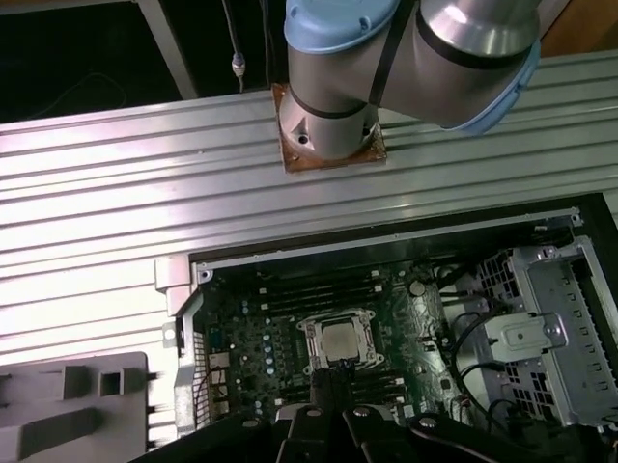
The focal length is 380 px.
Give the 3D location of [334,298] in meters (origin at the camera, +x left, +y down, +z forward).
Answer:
(-0.035, 0.081, 0.504)

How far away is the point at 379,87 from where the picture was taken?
1.368 ft

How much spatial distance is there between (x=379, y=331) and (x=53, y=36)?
198.4cm

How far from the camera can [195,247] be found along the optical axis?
54.2 cm

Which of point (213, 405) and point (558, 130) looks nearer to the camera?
point (213, 405)

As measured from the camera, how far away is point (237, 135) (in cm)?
59.7

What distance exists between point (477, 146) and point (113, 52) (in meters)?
1.666

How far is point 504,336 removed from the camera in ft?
1.361

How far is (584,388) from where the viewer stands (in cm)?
40.0

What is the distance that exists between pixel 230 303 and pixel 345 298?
151 millimetres

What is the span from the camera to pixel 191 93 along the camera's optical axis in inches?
47.46

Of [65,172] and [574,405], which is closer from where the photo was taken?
[574,405]

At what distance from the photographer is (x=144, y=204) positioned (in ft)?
1.845

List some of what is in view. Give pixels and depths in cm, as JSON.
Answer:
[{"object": "brown square plate", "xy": [300, 163], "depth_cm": 57.8}]

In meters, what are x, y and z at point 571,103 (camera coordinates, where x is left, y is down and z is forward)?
(-0.439, -0.222, 0.630)

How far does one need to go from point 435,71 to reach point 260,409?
1.380ft

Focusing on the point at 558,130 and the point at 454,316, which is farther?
the point at 558,130

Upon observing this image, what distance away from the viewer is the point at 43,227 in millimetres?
550
